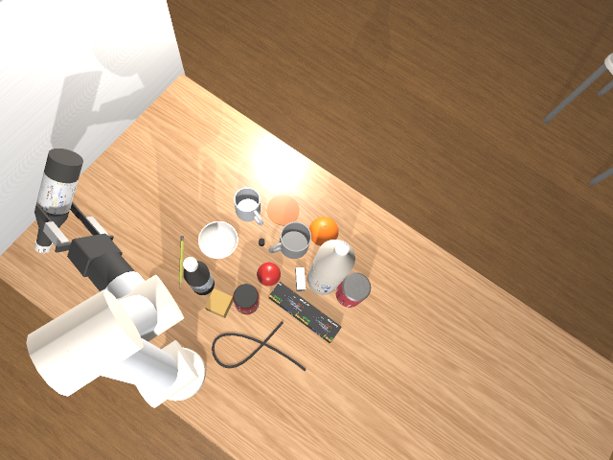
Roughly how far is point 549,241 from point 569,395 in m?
1.025

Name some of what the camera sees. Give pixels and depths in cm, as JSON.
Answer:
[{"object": "bottle", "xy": [198, 276], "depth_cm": 103.3}, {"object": "mug", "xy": [293, 241], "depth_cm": 125.4}, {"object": "bowl", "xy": [217, 240], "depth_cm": 123.4}]

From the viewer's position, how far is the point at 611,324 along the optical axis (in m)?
1.957

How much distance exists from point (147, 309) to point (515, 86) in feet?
7.396

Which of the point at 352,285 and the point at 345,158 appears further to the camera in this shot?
the point at 345,158

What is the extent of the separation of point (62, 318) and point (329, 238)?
743 mm

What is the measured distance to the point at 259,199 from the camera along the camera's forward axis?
3.996 feet

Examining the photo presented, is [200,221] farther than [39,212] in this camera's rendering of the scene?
Yes

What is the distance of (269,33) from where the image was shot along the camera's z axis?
2.268 m

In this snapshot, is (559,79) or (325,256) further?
(559,79)

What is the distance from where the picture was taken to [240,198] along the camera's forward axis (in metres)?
1.260

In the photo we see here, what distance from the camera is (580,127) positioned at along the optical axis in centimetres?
226.8

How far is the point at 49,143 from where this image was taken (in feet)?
3.542

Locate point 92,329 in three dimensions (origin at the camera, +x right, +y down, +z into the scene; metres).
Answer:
(-0.263, 0.122, 0.549)

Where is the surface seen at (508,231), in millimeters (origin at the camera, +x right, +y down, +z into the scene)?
(925, 7, 2049)

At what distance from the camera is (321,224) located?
1.201 metres

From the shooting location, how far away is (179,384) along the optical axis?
914 millimetres

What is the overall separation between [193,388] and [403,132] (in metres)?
1.564
